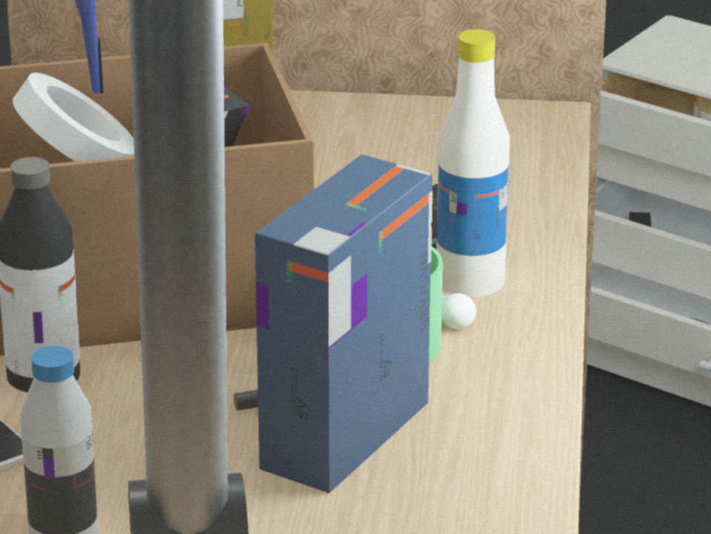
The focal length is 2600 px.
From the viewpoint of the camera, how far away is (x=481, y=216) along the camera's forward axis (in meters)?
2.21

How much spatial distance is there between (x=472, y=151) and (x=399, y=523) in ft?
1.23

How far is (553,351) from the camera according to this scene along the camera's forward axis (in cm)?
216.4

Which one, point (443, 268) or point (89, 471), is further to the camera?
point (443, 268)

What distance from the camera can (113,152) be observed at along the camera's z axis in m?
2.15

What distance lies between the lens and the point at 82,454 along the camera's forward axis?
6.168ft

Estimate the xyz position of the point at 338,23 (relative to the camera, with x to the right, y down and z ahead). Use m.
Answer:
(-0.017, -0.243, 2.598)

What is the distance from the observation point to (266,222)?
2.15 metres

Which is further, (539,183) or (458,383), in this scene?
(539,183)

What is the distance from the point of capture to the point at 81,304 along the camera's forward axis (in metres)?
2.15

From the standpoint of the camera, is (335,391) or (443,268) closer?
(335,391)

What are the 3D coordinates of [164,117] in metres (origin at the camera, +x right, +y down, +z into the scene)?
(-0.104, -0.082, 1.423)

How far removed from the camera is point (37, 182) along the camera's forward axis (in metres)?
2.03

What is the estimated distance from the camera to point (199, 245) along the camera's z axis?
1.48 meters

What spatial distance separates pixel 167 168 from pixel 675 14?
3451 millimetres

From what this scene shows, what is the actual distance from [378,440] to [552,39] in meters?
0.69

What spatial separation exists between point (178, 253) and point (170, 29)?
15.2 centimetres

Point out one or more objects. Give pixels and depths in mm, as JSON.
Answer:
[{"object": "bottle", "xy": [35, 274], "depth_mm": 2050}]
